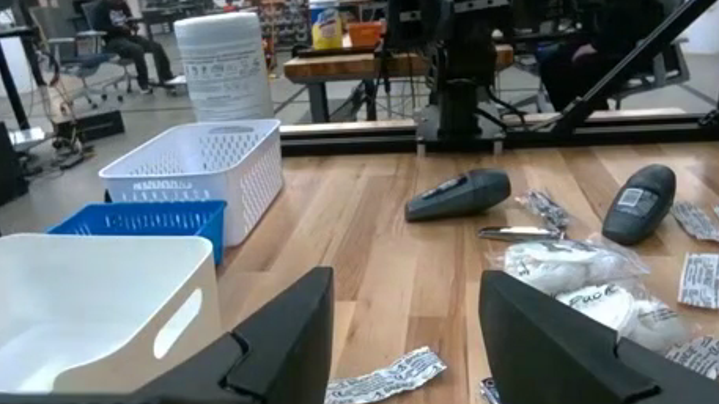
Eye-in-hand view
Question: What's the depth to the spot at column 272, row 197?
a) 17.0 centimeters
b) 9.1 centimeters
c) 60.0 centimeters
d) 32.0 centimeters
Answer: c

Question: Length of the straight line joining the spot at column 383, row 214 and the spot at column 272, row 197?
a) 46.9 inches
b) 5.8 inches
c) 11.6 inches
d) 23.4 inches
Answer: b

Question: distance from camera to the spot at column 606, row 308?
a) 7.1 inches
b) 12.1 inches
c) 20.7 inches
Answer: b

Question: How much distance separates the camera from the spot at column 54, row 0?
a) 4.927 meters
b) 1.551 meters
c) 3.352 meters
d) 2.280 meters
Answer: c

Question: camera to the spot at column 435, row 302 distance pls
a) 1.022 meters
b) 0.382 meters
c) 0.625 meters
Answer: b

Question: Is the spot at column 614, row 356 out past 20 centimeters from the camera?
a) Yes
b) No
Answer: b

